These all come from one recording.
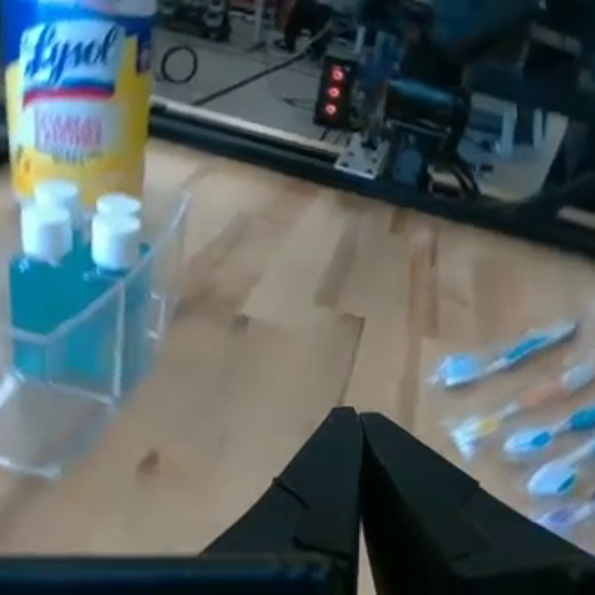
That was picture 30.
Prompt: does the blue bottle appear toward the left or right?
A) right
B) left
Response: B) left

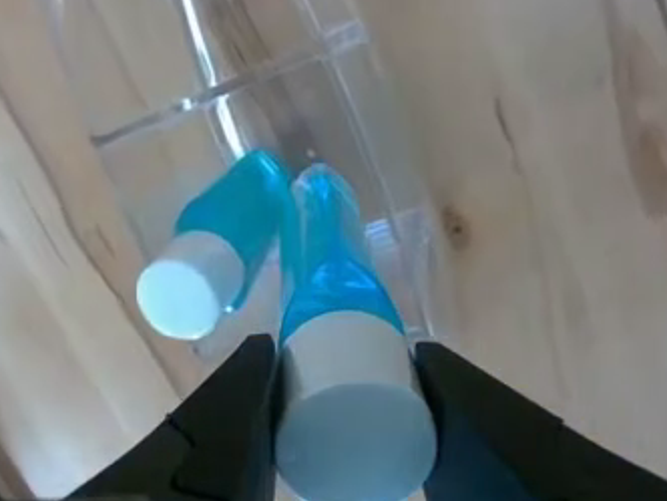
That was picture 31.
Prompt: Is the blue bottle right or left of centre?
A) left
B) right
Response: A) left

